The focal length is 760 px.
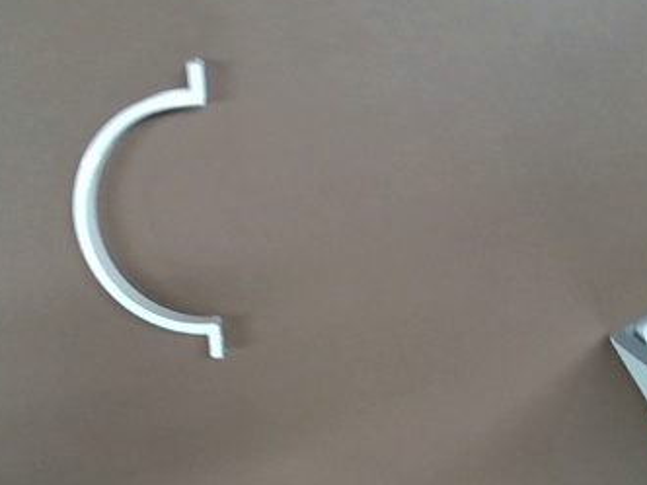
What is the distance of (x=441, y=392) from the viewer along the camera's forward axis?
55.9cm

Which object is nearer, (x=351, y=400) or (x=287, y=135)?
(x=287, y=135)

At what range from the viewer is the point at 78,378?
0.543 metres

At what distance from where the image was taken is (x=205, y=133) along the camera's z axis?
0.517m

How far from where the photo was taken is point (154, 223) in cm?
52.6

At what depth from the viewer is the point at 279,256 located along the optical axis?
0.535m

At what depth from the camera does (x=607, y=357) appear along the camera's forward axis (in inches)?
22.10

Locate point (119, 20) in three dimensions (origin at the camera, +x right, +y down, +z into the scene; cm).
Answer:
(-13.1, -14.1, 50.2)

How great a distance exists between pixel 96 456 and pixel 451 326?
28.4cm

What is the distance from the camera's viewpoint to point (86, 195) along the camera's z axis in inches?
19.93

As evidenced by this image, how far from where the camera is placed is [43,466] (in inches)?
21.79

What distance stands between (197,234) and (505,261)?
21.9cm

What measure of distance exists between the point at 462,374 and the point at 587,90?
215mm

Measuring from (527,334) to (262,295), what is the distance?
19.6 centimetres

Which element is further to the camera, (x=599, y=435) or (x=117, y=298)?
(x=599, y=435)

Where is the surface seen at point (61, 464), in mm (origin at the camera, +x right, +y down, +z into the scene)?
(-200, 169, 554)

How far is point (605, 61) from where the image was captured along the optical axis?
523 millimetres

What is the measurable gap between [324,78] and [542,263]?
201 millimetres

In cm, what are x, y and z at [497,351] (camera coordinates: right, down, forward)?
(12.9, 8.1, 55.6)

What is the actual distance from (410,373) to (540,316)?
0.103 m
